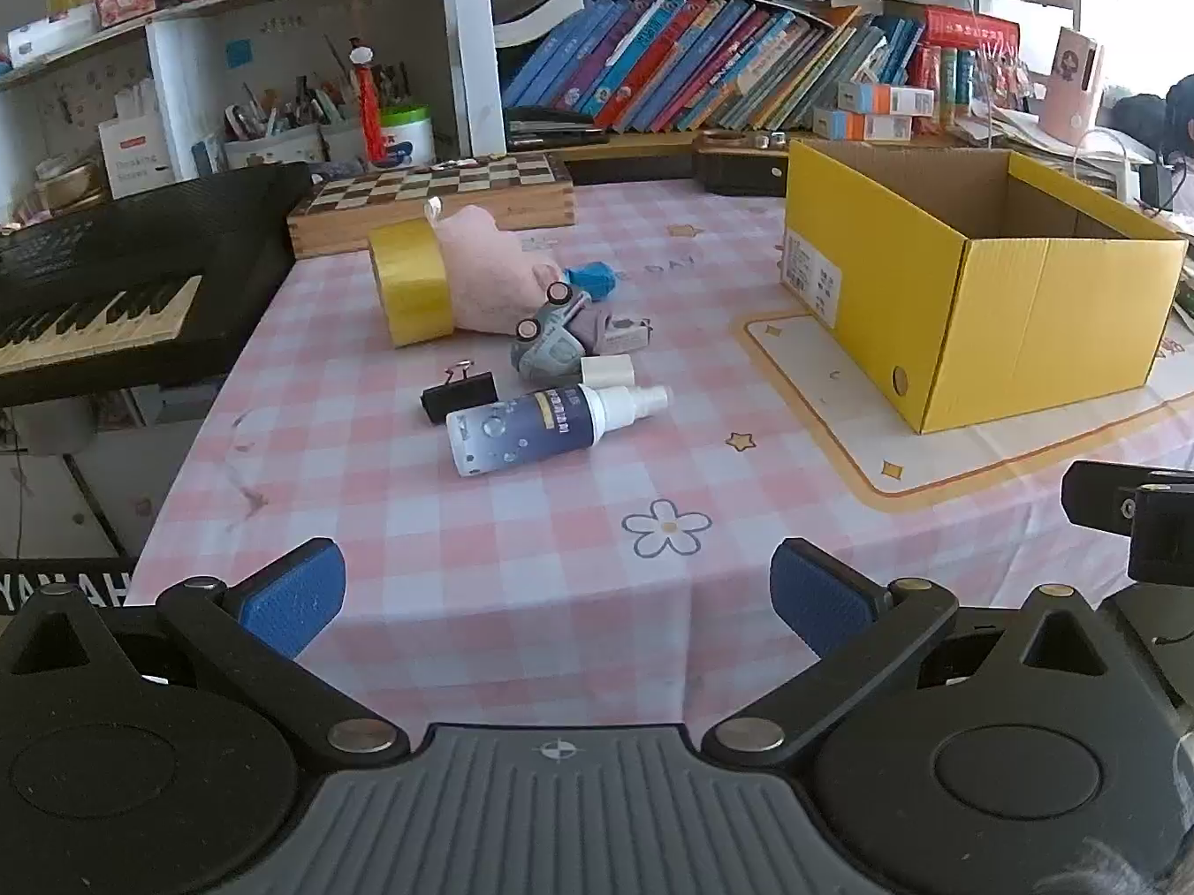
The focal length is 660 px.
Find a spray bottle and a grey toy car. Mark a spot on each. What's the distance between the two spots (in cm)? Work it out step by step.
Spray bottle: at (530, 422), depth: about 33.3 cm
Grey toy car: at (550, 329), depth: about 38.1 cm
Gap across the image: about 5.2 cm
Depth gap = 38.1 - 33.3 = 4.8 cm
Total distance = sqrt(gap across the image^2 + depth gap^2) = sqrt(5.2^2 + 4.8^2) = 7.1 cm
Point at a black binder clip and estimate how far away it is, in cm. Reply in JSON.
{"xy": [459, 389], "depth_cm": 37.6}
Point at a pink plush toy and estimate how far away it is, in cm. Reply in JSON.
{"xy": [490, 281], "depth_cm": 42.1}
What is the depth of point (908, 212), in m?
0.313
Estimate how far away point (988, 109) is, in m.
0.745
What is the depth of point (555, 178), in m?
0.634
